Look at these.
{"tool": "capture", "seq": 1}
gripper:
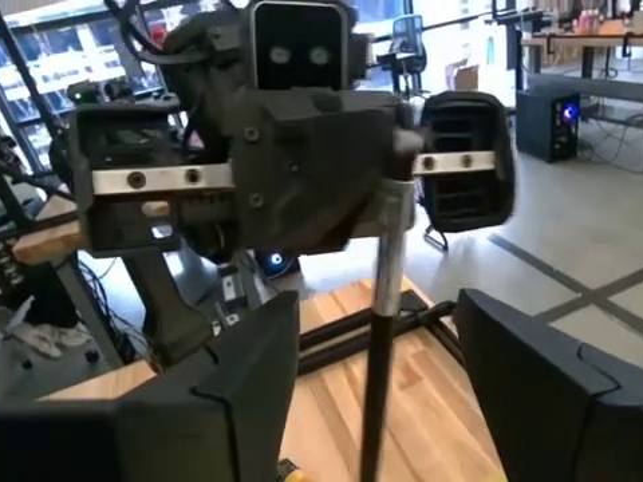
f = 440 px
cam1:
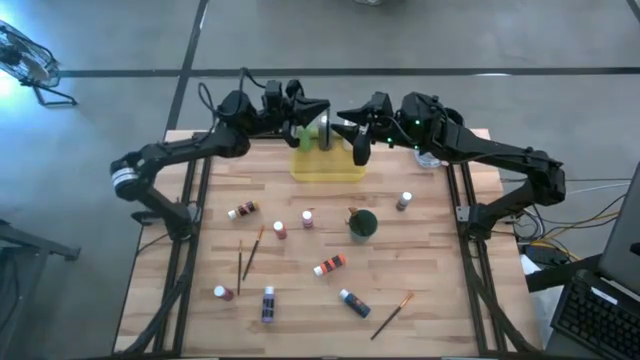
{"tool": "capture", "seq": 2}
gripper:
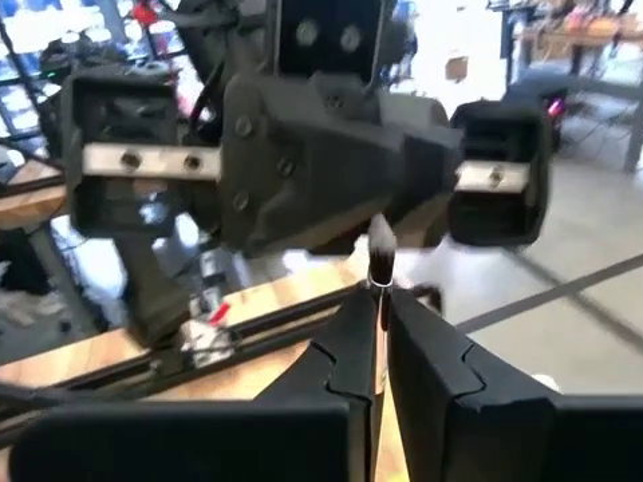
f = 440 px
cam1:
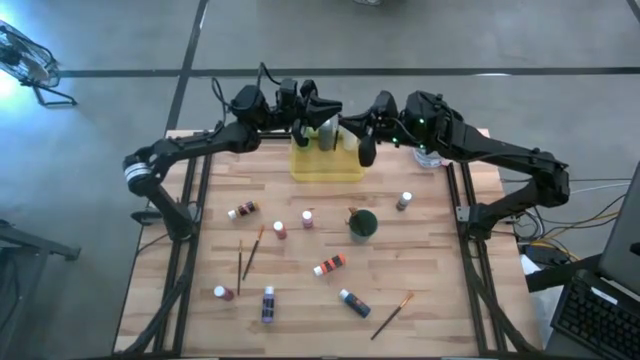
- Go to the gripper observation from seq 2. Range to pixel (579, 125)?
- I'd say 3.15m.
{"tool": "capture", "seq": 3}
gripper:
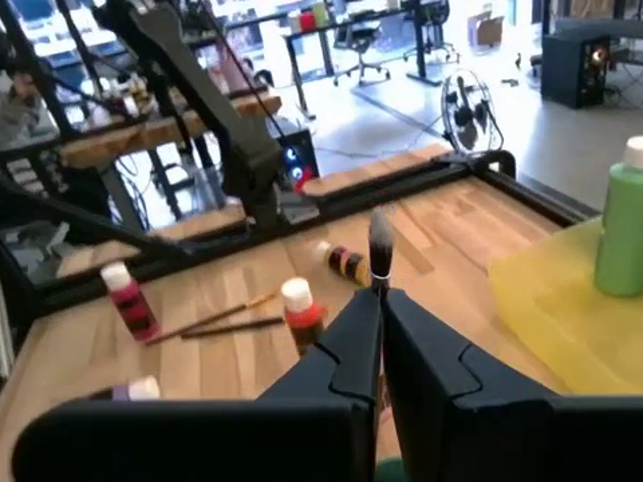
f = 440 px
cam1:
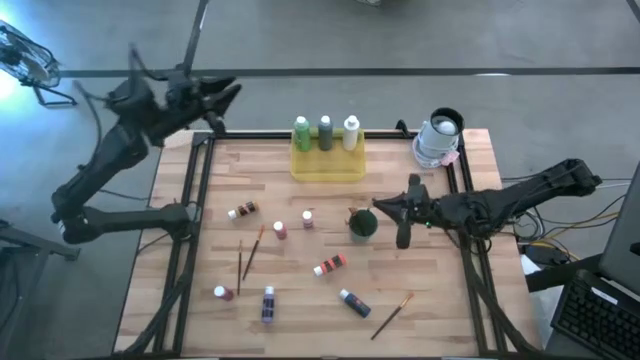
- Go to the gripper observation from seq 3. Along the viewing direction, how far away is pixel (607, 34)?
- Somewhere near 2.82m.
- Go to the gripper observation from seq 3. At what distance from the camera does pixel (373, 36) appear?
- That's 4.49m.
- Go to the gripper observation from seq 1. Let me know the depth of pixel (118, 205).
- Around 0.17m.
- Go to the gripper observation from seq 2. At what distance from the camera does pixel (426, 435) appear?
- 0.07m or so.
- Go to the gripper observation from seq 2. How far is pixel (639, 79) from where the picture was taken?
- Its depth is about 2.55m.
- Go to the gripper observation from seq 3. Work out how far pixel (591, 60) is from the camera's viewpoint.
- Depth: 2.91m.
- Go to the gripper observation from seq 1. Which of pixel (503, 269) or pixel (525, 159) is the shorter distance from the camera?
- It looks like pixel (503, 269) is nearer.
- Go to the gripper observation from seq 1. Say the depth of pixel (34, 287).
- 1.60m, roughly.
